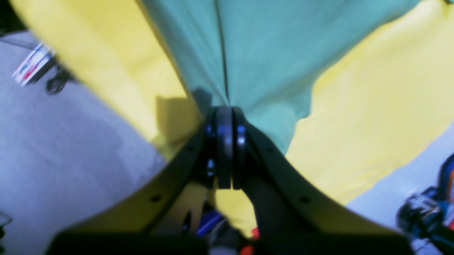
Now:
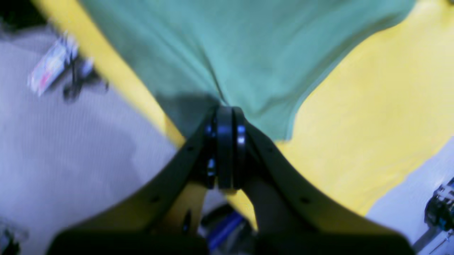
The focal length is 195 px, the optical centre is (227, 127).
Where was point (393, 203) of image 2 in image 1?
[365, 207]
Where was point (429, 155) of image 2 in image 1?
[400, 165]
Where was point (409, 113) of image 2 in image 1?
[383, 125]
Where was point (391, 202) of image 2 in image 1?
[363, 206]
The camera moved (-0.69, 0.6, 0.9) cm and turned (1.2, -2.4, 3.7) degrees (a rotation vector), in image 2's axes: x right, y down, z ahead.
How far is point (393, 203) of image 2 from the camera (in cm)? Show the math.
Same point in image 1: (365, 207)
Lens distortion: small
Corrected for the turn = (365, 207) rotated by (-1.2, 2.4, -3.7) degrees = (384, 205)
Shift in x = 384 - 393 = -9 px, too small to triangulate
Depth by eye ≈ 28.3 cm
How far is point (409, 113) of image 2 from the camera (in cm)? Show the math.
Same point in image 1: (383, 125)
Lens distortion: small
Corrected for the turn = (383, 125) rotated by (-1.2, 2.4, -3.7) degrees = (396, 118)
Shift in x = 396 - 409 = -13 px
Pixels from centre = 396 - 227 = 169 px
Depth = (focal length * move right - pixels from centre * move ahead) / shift = (195 * (-0.69) - 169 * 0.9) / (-13) = (-134.55 - 152.1) / (-13) = -286.65 / (-13) = 22.0 cm
